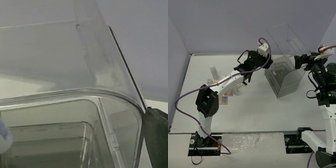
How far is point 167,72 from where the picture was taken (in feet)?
2.25

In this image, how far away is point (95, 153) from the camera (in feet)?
1.74

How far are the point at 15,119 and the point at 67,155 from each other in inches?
4.73

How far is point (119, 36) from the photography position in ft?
2.07

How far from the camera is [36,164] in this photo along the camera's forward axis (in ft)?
1.73

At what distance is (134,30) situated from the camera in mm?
618

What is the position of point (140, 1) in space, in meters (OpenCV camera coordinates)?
(0.106, -0.158, 0.568)

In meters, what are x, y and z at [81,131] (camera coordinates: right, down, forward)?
(-0.006, 0.088, 0.549)

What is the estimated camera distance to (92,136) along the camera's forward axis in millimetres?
542

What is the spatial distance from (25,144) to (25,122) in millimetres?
41

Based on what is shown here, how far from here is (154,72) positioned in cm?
69.0

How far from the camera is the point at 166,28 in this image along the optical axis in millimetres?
604

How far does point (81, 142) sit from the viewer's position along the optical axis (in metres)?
0.55

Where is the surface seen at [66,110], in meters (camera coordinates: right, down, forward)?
(-0.031, 0.045, 0.517)
